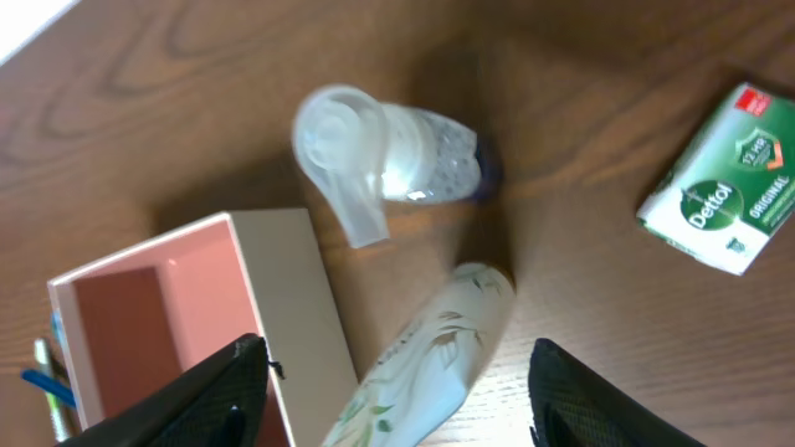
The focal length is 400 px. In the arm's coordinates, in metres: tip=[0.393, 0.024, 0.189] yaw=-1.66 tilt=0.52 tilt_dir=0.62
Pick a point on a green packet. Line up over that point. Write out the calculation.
Green packet: at (716, 210)
Where the gripper would land: (494, 260)
Error right in the picture ≈ 0.118 m
Error up in the picture ≈ 0.037 m
Picture right, in the arm's axes = (cos(yaw), sin(yaw)) = (cos(-1.66), sin(-1.66)) = (-0.089, -0.996)
Picture up, in the arm's axes = (-sin(yaw), cos(yaw)) = (0.996, -0.089)
Move = error right * picture right + error up * picture up = 0.118 * (-0.089, -0.996) + 0.037 * (0.996, -0.089) = (0.026, -0.121) m
New position = tip + move = (0.393, 0.024) + (0.026, -0.121) = (0.419, -0.097) m
Length of the move = sqrt(0.026^2 + (-0.121)^2) = 0.124 m
Lined up already (within 0.02 m)? 0.124 >= 0.02, so no
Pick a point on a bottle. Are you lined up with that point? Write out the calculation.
Bottle: at (379, 150)
Where the gripper would land: (494, 260)
Error right in the picture ≈ -0.020 m
Error up in the picture ≈ 0.057 m
Picture right, in the arm's axes = (cos(yaw), sin(yaw)) = (cos(-1.66), sin(-1.66)) = (-0.089, -0.996)
Picture up, in the arm's axes = (-sin(yaw), cos(yaw)) = (0.996, -0.089)
Move = error right * picture right + error up * picture up = -0.020 * (-0.089, -0.996) + 0.057 * (0.996, -0.089) = (0.059, 0.015) m
New position = tip + move = (0.393, 0.024) + (0.059, 0.015) = (0.452, 0.039) m
Length of the move = sqrt(0.059^2 + 0.015^2) = 0.061 m
Lined up (within 0.02 m)? 0.061 >= 0.02, so no
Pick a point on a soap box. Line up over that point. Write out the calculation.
Soap box: at (225, 279)
Where the gripper would land: (494, 260)
Error right in the picture ≈ -0.238 m
Error up in the picture ≈ -0.030 m
Picture right, in the arm's axes = (cos(yaw), sin(yaw)) = (cos(-1.66), sin(-1.66)) = (-0.089, -0.996)
Picture up, in the arm's axes = (-sin(yaw), cos(yaw)) = (0.996, -0.089)
Move = error right * picture right + error up * picture up = -0.238 * (-0.089, -0.996) + (-0.030) * (0.996, -0.089) = (-0.009, 0.240) m
New position = tip + move = (0.393, 0.024) + (-0.009, 0.240) = (0.384, 0.264) m
Length of the move = sqrt((-0.009)^2 + 0.240^2) = 0.240 m
Lined up already (within 0.02 m)? 0.240 >= 0.02, so no
